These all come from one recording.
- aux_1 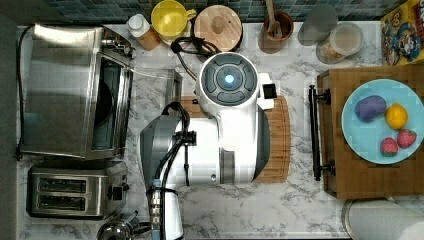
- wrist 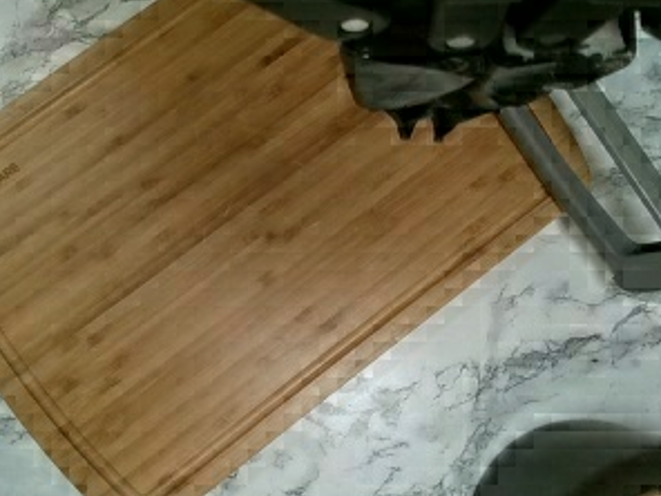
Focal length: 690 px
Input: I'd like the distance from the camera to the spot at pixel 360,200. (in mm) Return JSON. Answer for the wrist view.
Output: {"estimate_mm": 478}
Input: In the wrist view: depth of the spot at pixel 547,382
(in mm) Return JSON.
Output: {"estimate_mm": 483}
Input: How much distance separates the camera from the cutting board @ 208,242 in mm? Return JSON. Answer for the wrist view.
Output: {"estimate_mm": 472}
